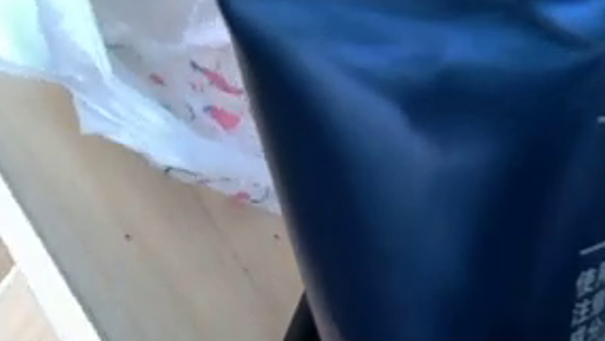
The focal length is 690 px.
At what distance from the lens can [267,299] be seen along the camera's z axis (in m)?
0.419

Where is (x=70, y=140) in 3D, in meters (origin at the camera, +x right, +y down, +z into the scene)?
(-0.126, -0.015, 0.411)

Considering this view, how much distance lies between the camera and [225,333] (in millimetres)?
369

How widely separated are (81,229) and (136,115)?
0.063 m

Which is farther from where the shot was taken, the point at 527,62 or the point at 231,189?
the point at 231,189

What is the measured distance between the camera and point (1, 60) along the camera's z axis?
354 millimetres

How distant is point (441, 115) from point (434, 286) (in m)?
0.014

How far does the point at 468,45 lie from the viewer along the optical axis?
4.5 cm

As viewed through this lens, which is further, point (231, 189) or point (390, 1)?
point (231, 189)

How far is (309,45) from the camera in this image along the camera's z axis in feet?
0.159

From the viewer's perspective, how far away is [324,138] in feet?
0.165

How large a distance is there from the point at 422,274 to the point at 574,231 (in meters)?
0.012

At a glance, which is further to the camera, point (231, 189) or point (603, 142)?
point (231, 189)

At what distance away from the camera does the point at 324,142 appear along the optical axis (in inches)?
1.98

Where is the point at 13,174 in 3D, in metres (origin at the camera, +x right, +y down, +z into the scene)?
(-0.139, 0.003, 0.362)

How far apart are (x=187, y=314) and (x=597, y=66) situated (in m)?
0.335

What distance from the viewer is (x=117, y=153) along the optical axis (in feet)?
1.414

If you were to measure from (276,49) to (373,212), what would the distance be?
1.3cm

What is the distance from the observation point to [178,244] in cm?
40.3

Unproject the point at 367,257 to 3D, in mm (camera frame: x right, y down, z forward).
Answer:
(5, 7, 54)

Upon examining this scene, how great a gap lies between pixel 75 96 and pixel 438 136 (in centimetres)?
32.1
